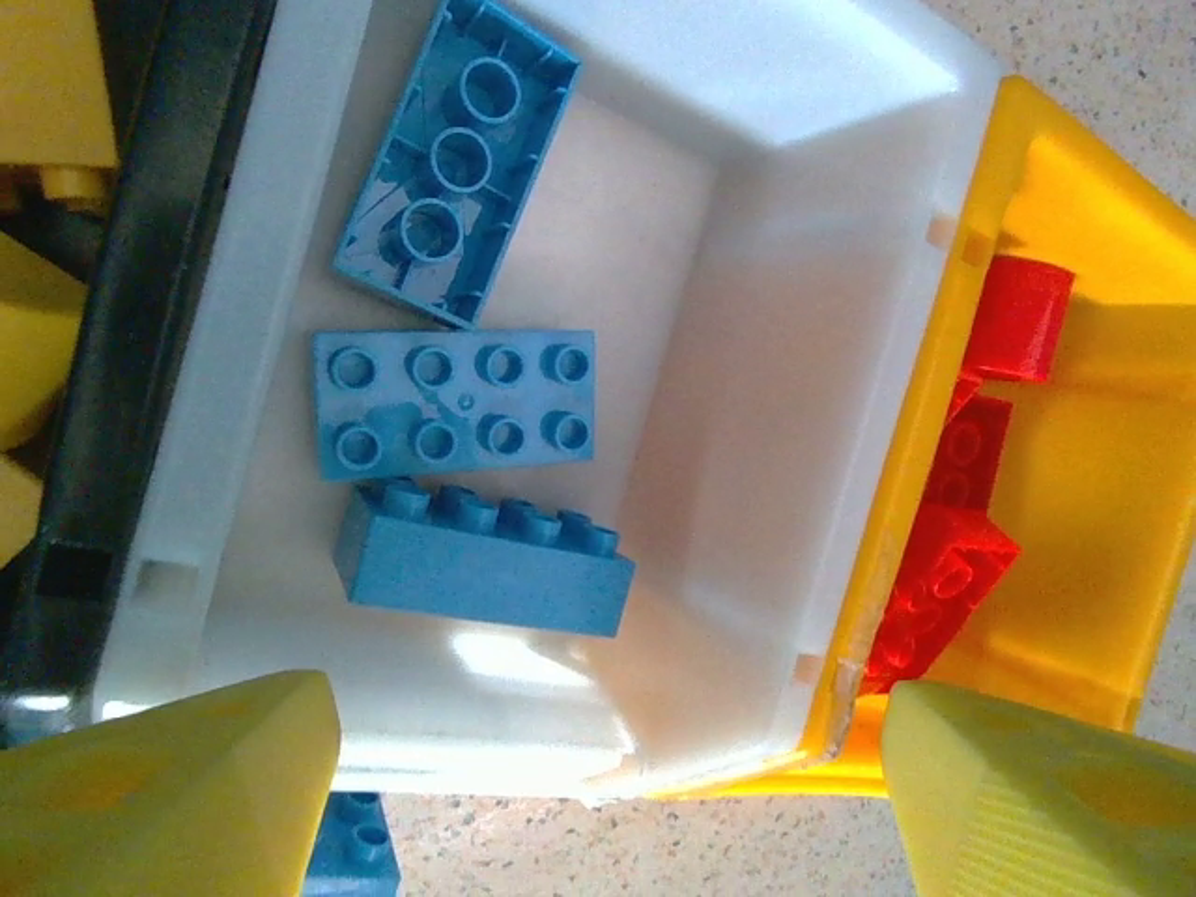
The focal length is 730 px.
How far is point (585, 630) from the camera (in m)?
0.172
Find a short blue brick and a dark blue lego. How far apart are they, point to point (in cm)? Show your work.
Short blue brick: at (413, 402), depth ≈ 15.9 cm
Dark blue lego: at (434, 219), depth ≈ 15.7 cm
Difference in the image plane ≈ 4.0 cm
Depth difference = 15.9 - 15.7 = 0.2 cm
Distance = √(difference in the image plane² + depth difference²) = √(4.0² + 0.2²) = 4.0 cm
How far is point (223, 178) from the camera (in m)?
0.088
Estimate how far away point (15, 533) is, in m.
0.121
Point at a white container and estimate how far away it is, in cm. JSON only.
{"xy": [744, 204], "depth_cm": 18.5}
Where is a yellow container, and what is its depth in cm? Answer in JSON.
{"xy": [1094, 496], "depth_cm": 21.2}
